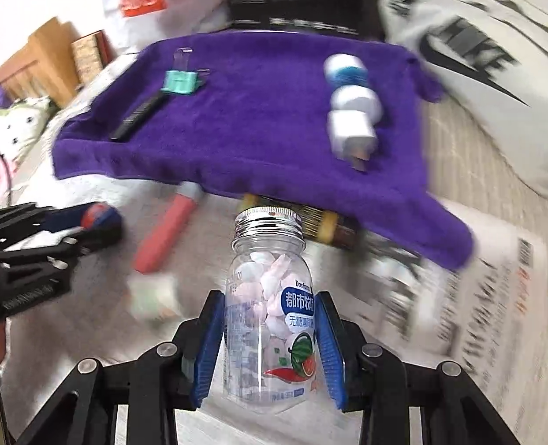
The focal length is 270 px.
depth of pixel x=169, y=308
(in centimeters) 13.8
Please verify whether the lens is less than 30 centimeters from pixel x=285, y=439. yes
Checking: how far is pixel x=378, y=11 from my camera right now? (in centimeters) 27.3
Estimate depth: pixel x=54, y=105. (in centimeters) 79.1
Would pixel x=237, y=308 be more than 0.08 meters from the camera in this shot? yes
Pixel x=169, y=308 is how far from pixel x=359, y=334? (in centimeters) 10.3
